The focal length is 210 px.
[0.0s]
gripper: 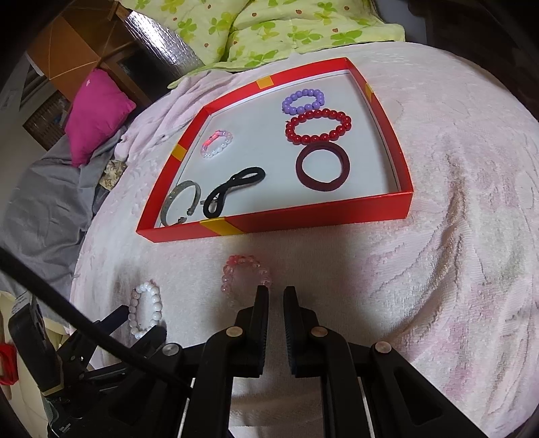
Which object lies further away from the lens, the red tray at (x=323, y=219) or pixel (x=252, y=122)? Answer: Pixel (x=252, y=122) is the farther one.
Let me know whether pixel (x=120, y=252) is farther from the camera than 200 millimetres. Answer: yes
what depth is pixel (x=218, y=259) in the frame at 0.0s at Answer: Looks like 172 millimetres.
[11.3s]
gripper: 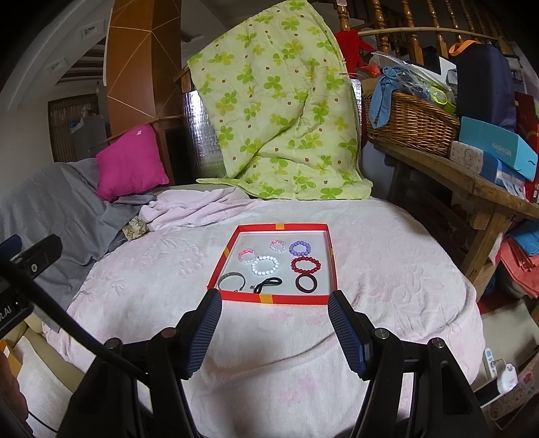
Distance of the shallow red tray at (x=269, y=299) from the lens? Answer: 392 millimetres from the camera.
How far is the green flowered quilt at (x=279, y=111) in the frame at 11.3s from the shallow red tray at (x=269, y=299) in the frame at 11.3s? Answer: Roughly 898 millimetres.
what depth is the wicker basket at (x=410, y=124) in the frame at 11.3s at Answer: I'd estimate 567 millimetres.
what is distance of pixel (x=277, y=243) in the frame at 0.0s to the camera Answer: I'd estimate 153 millimetres.
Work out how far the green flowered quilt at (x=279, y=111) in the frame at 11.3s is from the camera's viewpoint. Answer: It's 893 millimetres away.
